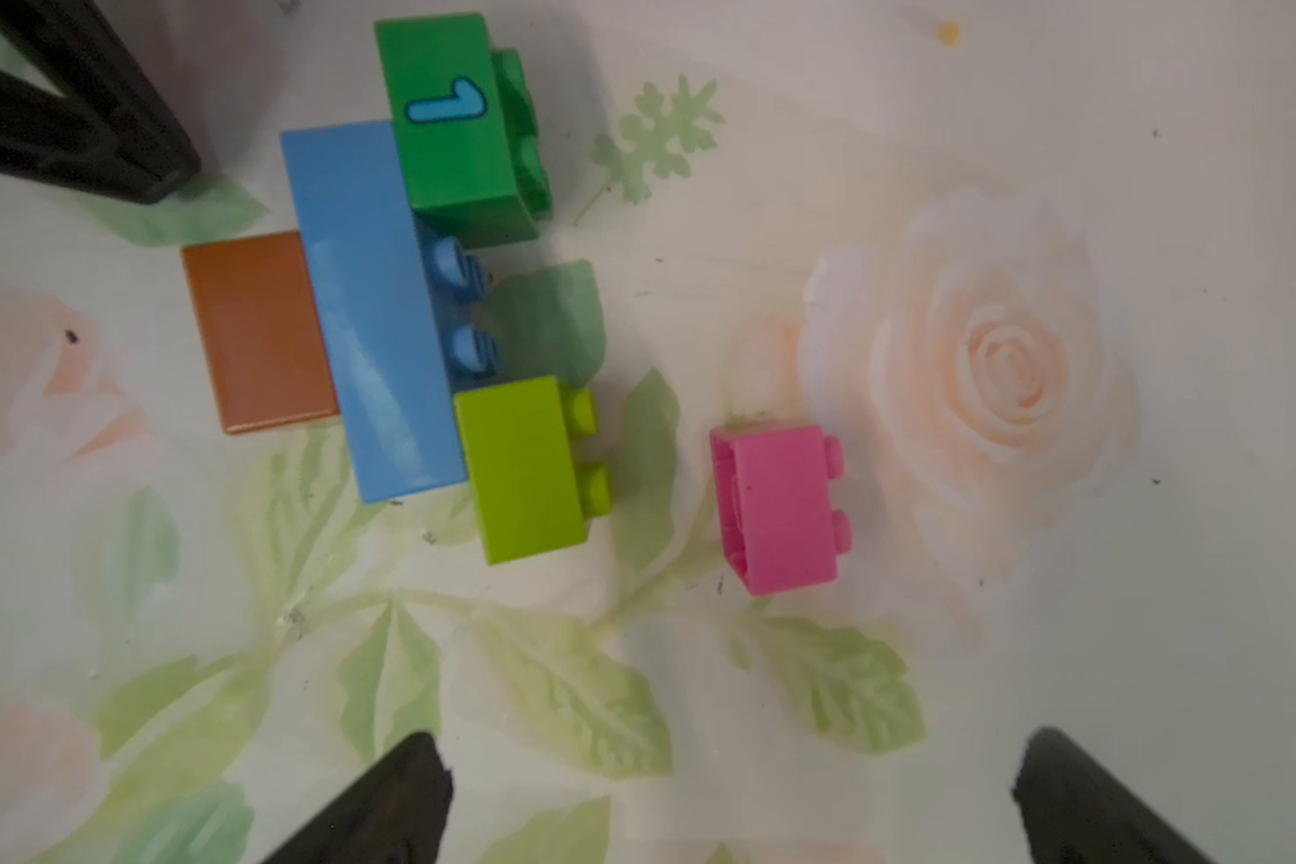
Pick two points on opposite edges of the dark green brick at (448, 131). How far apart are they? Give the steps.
True size ≈ 2.7 cm
Endpoints: (397, 142), (531, 114)
Size in the image = √((531 - 397)² + (142 - 114)²) = 137 px
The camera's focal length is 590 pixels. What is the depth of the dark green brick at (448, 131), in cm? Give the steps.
Depth = focal length · true size / size in the image = 590 · 2.7 / 137 = 11.6 cm
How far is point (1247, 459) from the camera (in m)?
0.185
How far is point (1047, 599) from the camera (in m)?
0.173
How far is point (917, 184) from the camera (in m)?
0.162
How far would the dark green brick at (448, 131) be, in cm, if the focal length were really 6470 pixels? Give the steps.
Depth = focal length · true size / size in the image = 6470 · 2.7 / 137 = 127.5 cm
